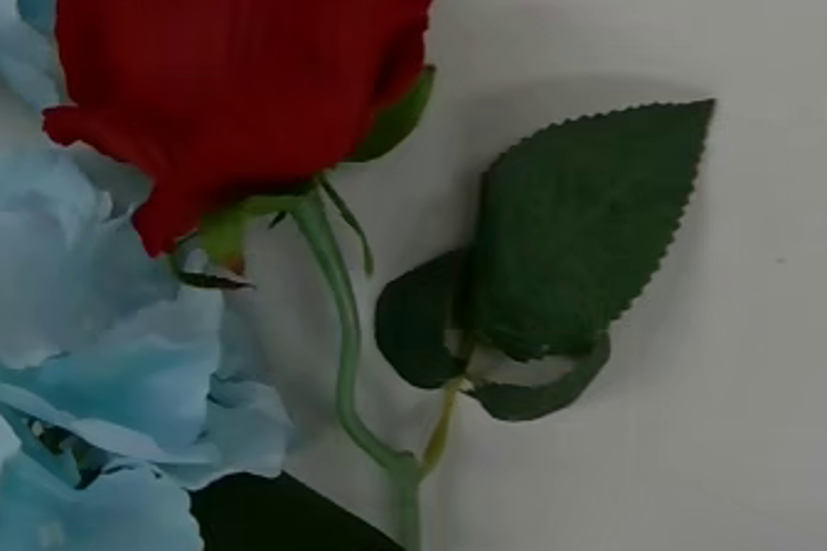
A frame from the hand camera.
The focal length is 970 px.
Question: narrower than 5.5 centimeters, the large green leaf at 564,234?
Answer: Yes

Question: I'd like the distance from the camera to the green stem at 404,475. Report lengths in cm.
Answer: About 25 centimeters

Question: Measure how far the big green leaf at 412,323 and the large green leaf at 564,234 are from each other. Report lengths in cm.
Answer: About 5 centimeters

